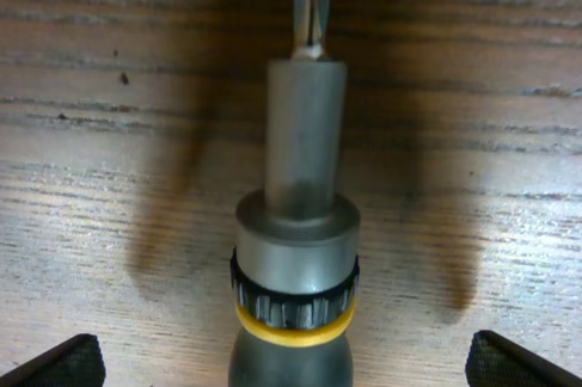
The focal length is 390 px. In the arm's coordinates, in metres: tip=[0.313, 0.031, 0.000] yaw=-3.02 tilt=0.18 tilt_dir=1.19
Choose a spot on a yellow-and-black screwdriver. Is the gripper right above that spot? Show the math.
Yellow-and-black screwdriver: at (293, 262)
Spot straight below the gripper: (284, 353)
Error right in the picture ~ 0.003 m
Error up in the picture ~ 0.040 m
Picture right, in the arm's axes = (cos(yaw), sin(yaw)) = (cos(-3.02), sin(-3.02)) = (-0.993, -0.121)
Picture up, in the arm's axes = (-sin(yaw), cos(yaw)) = (0.121, -0.993)
Move = error right * picture right + error up * picture up = 0.003 * (-0.993, -0.121) + 0.040 * (0.121, -0.993) = (0.002, -0.040) m
New position = tip + move = (0.313, 0.031) + (0.002, -0.040) = (0.315, -0.009) m
Length of the move = sqrt(0.002**2 + (-0.040)**2) = 0.040 m
Lined up (within 0.02 m)? 0.040 >= 0.02, so no
